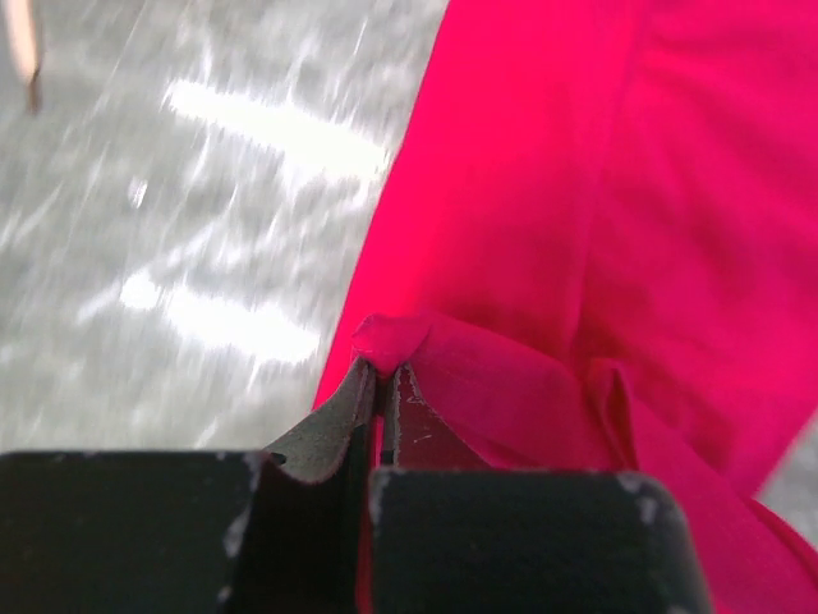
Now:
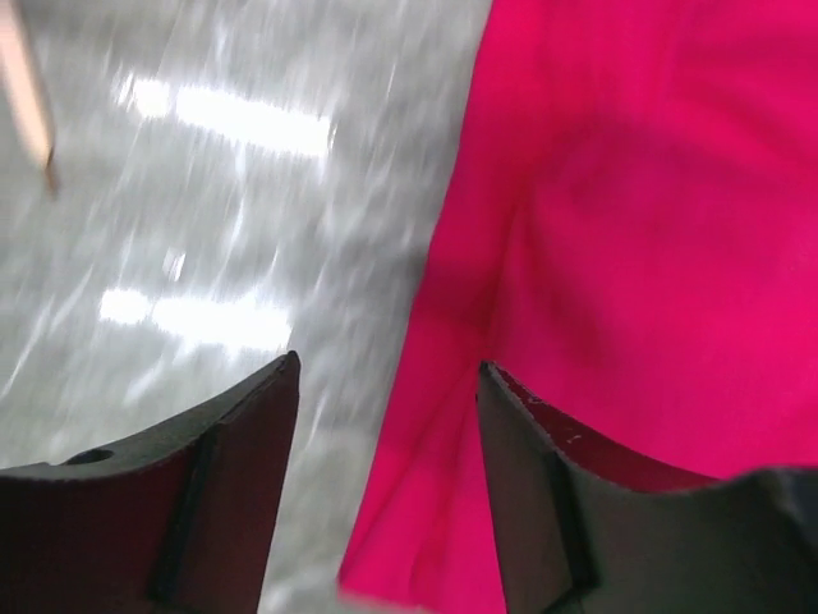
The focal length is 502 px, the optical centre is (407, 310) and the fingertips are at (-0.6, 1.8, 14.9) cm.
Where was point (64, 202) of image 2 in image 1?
[43, 119]
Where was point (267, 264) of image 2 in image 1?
[225, 202]
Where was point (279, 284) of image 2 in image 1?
[234, 223]
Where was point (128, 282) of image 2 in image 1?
[92, 204]
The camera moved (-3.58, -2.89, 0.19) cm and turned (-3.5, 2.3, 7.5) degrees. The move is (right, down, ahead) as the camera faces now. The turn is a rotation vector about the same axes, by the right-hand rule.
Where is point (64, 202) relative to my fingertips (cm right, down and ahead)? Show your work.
Match in image 1: (43, 119)
Lens distortion: small
With the camera's turn undone = (43, 119) rotated by (3.5, -2.3, -7.5) degrees = (-23, 130)
Parallax in x = -23 - 64 = -87 px
Pixels from centre = -23 - 407 = -430 px
Depth = (focal length · move right - pixels from centre · move ahead) / parallax = (502 · (-3.58) - (-430) · 0.19) / (-87) = (-1797.16 - (-81.7)) / (-87) = -1715.46 / (-87) = 19.7 cm
Right of the camera ≈ -13.6 cm
Down from the camera ≈ -4.3 cm
From the fingertips = (right, down, depth) - fingertips = (-13.6, -4.3, 19.7) - (-0.6, 1.8, 14.9) = (-13.0, -6.1, 4.8) cm
Between the fingers? no
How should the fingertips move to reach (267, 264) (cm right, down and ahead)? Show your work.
Match in image 1: (225, 202)
Lens distortion: small
With the camera's turn undone = (225, 202) rotated by (3.5, -2.3, -7.5) degrees = (184, 194)
Parallax in x = 184 - 267 = -83 px
Pixels from centre = 184 - 407 = -223 px
Depth = (focal length · move right - pixels from centre · move ahead) / parallax = (502 · (-3.58) - (-223) · 0.19) / (-83) = (-1797.16 - (-42.37)) / (-83) = -1754.79 / (-83) = 21.1 cm
Right of the camera = (x - centre x) · depth / focal length = (267 - 407) · 21.1 / 502 = -5.9 cm
Down from the camera = (y - centre y) · depth / focal length = (264 - 310) · 21.1 / 502 = -1.9 cm
From the fingertips = (right, down, depth) - fingertips = (-5.9, -1.9, 21.1) - (-0.6, 1.8, 14.9) = (-5.3, -3.7, 6.2) cm
Between the fingers? no
